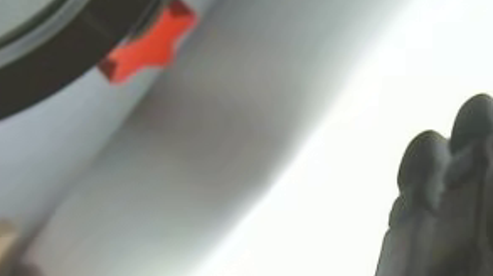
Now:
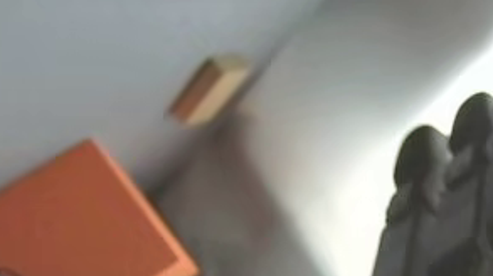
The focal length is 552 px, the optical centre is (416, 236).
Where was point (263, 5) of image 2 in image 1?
[19, 174]
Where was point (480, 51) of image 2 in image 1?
[264, 188]
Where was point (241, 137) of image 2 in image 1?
out of view
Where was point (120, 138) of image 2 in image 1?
out of view
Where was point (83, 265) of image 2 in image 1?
out of view
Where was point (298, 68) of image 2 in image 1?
[83, 216]
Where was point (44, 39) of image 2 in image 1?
out of view
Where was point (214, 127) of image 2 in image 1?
out of view
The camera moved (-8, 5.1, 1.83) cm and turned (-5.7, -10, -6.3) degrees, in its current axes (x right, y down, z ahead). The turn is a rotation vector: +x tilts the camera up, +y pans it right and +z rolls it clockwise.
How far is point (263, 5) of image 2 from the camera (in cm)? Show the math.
Same point in image 1: (19, 174)
Lens distortion: small
Corrected for the turn = (19, 174) rotated by (5.7, 10, 6.3) degrees = (155, 92)
Shift in x = 155 - 263 = -108 px
Pixels from centre = 155 - 416 = -261 px
Depth = (focal length · move right - pixels from centre · move ahead) / shift = (552 · (-8) - (-261) · 1.83) / (-108) = (-4416 - (-477.63)) / (-108) = -3938.37 / (-108) = 36.5 cm
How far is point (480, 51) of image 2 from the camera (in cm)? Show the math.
Same point in image 1: (264, 188)
Lens distortion: small
Corrected for the turn = (264, 188) rotated by (5.7, 10, 6.3) degrees = (371, 123)
Shift in x = 371 - 480 = -109 px
Pixels from centre = 371 - 416 = -45 px
Depth = (focal length · move right - pixels from centre · move ahead) / shift = (552 · (-8) - (-45) · 1.83) / (-109) = (-4416 - (-82.35)) / (-109) = -4333.65 / (-109) = 39.8 cm
